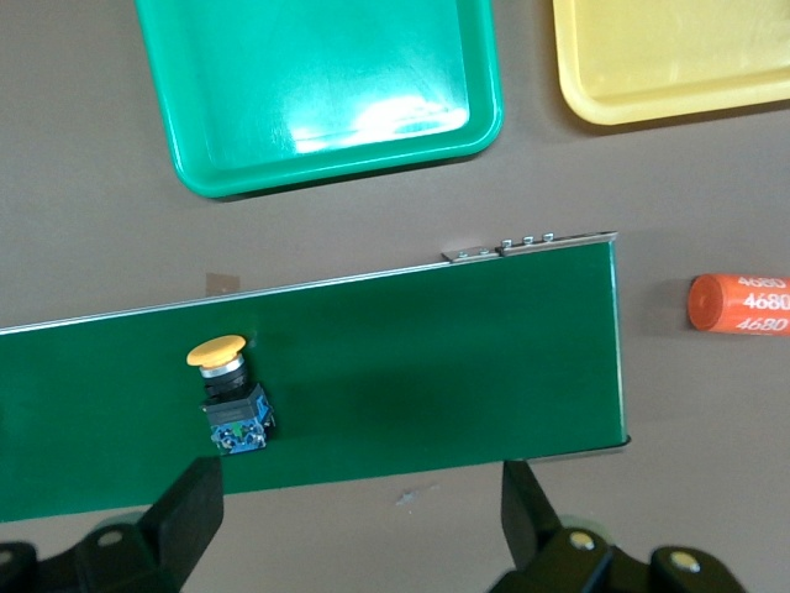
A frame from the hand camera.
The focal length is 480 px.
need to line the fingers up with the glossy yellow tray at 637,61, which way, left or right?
Right
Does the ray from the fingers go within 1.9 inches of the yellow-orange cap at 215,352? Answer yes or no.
No
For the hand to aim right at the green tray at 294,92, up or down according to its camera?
Up
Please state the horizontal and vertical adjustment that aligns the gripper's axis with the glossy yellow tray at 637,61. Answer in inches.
Right 7.7 inches, up 8.5 inches
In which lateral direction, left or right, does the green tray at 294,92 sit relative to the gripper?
Left
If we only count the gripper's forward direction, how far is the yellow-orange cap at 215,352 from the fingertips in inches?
About 6.2 inches
